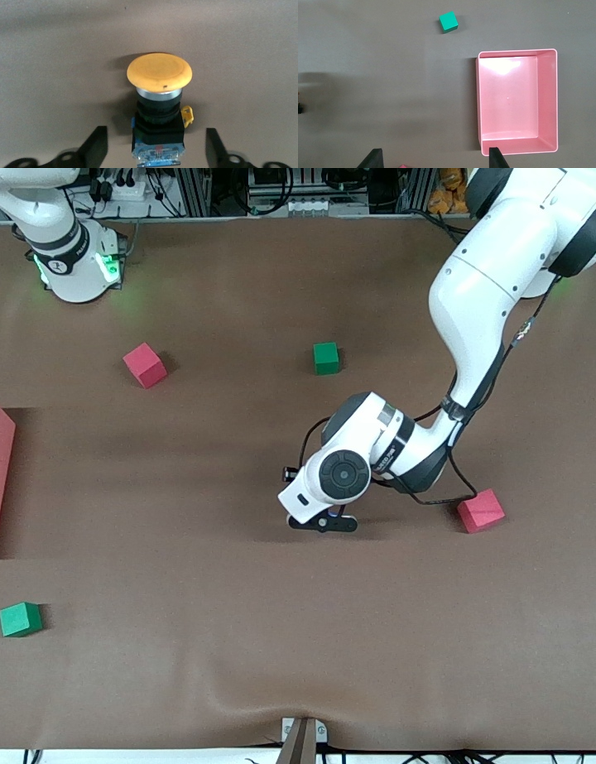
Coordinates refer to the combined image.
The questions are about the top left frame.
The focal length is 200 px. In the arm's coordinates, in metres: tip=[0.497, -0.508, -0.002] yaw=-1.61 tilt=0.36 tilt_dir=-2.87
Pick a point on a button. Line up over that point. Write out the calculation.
Button: pixel (159, 112)
Going straight down, the gripper lands at: (156, 142)
Error right in the picture ≈ 0.002 m
Error up in the picture ≈ 0.045 m
Picture right, in the arm's axes = (cos(yaw), sin(yaw)) = (cos(-1.61), sin(-1.61)) = (-0.039, -0.999)
Picture up, in the arm's axes = (-sin(yaw), cos(yaw)) = (0.999, -0.039)
Move = error right × picture right + error up × picture up = 0.002 × (-0.039, -0.999) + 0.045 × (0.999, -0.039) = (0.045, -0.004) m
Target = tip + move = (0.497, -0.508) + (0.045, -0.004) = (0.542, -0.512) m
Length of the move = √(0.045² + (-0.004)²) = 0.045 m
Lined up before moving (within 0.02 m)? 0.045 ≥ 0.02, so no
